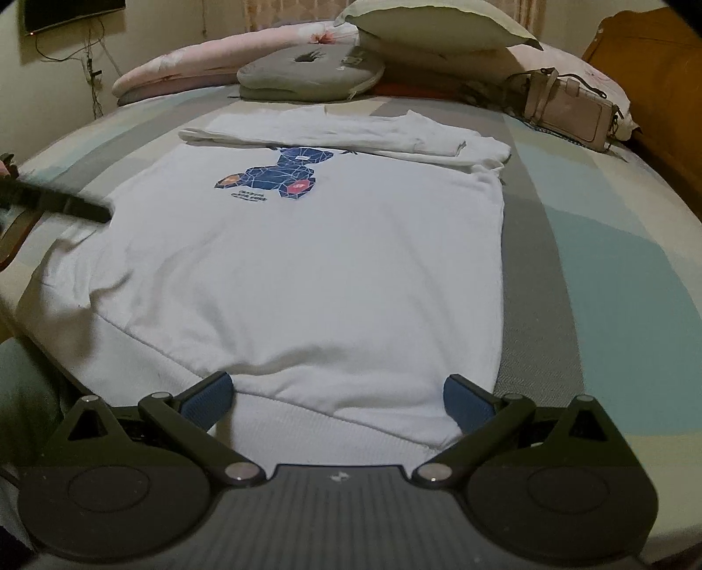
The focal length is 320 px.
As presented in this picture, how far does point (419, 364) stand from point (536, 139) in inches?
21.56

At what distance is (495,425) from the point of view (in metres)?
0.07

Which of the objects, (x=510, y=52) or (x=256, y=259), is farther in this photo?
(x=510, y=52)

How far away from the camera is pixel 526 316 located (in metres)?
0.18

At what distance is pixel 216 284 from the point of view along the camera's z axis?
0.20m

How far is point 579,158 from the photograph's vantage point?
0.42 meters

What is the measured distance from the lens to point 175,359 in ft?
0.52

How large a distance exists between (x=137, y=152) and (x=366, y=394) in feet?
1.74

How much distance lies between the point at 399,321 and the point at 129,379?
153mm

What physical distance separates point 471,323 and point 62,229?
0.41 metres

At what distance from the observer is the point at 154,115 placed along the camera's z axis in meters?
0.66

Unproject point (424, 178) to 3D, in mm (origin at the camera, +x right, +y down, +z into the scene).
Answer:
(83, -120, 296)

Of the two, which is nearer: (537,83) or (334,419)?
(334,419)

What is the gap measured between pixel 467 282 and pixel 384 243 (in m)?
0.06

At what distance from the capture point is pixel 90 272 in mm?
212

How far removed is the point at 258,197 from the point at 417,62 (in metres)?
0.69

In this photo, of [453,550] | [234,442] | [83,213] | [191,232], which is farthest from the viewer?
[191,232]

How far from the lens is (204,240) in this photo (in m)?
0.23

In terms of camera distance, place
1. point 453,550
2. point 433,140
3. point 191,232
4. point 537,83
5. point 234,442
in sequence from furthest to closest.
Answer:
1. point 537,83
2. point 433,140
3. point 191,232
4. point 234,442
5. point 453,550

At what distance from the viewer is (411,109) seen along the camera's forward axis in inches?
20.86

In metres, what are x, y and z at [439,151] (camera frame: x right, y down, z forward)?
(0.114, -0.170, 0.333)

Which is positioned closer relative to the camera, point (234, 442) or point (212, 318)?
point (234, 442)

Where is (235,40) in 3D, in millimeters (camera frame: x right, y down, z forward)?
(-331, -836, 759)
